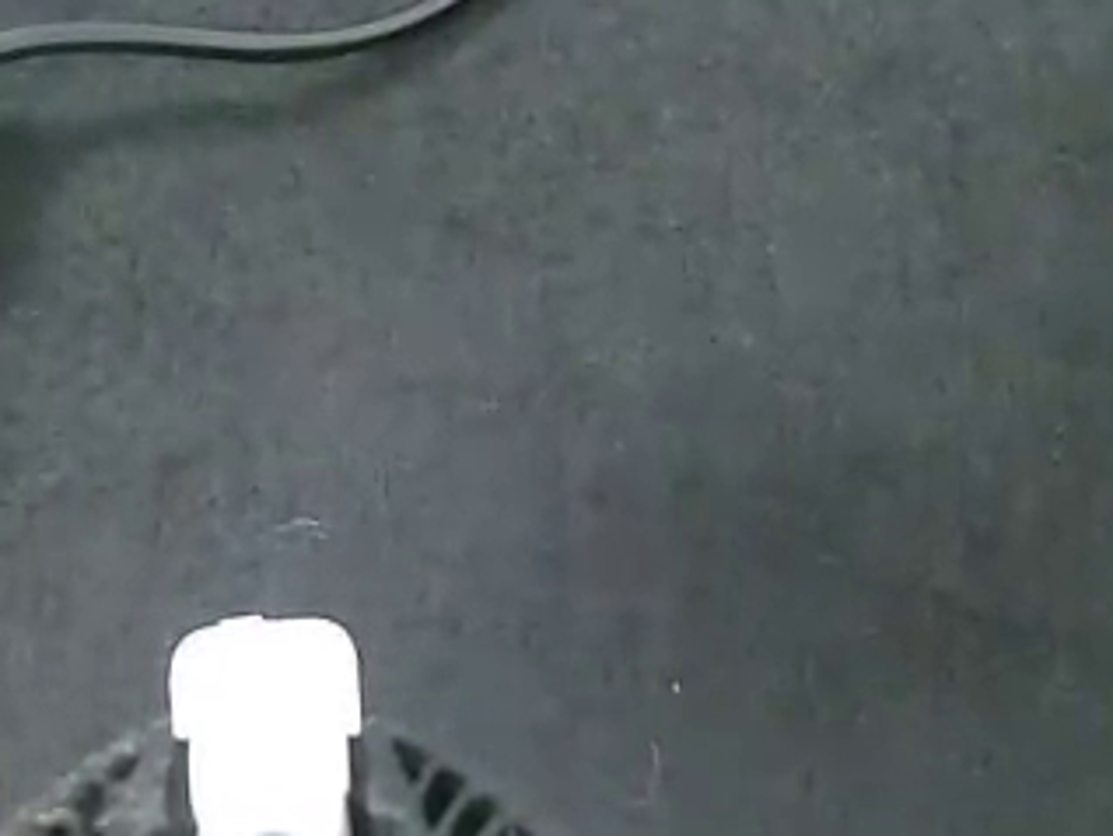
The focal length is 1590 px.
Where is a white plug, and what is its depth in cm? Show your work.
Location: (267, 697)
Edge pixels: (190, 776), (348, 776)
Span in the image = 348 − 190 = 158 px
True span ≈ 1.2 cm
Distance from the camera = focal length × true span / span in the image = 1590 × 1.2 / 158 = 12.1 cm
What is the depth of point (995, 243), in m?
0.233
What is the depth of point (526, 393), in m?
0.224
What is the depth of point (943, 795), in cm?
22.2
